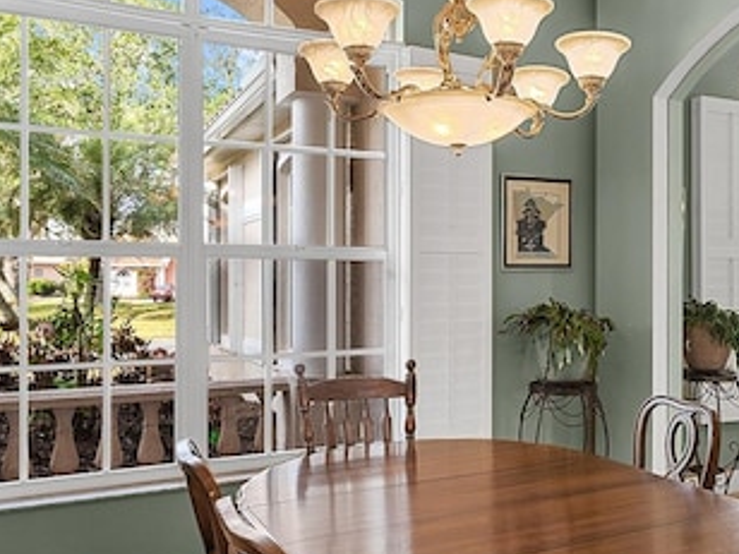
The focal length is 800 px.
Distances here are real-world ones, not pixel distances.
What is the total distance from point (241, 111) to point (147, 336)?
3.63ft

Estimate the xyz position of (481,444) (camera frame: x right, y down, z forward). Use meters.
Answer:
(0.39, 0.57, 2.70)

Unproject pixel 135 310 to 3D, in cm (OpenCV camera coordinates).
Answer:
(-99, 15, 364)

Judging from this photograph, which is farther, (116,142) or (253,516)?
(116,142)

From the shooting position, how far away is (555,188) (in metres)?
4.35

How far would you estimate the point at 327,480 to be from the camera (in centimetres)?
227

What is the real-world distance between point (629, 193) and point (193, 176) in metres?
2.21

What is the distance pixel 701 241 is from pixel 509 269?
4.85ft

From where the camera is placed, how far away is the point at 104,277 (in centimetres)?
359

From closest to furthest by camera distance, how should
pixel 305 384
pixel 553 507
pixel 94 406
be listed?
1. pixel 553 507
2. pixel 305 384
3. pixel 94 406

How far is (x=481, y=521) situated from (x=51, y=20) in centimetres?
278

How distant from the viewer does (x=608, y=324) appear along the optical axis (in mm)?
4176

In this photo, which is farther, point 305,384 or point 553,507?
point 305,384

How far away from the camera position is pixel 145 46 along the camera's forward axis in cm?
365

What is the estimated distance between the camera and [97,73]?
11.7 feet

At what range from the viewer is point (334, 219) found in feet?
13.1

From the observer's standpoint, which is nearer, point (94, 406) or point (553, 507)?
point (553, 507)

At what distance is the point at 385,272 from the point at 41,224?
5.00ft

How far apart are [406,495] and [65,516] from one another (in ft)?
6.16

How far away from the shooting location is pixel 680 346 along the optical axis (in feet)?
13.4

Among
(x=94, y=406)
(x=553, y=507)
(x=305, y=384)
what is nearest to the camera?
(x=553, y=507)

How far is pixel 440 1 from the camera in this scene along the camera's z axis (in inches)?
161

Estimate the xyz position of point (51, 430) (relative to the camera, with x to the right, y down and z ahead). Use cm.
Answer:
(-129, 64, 352)
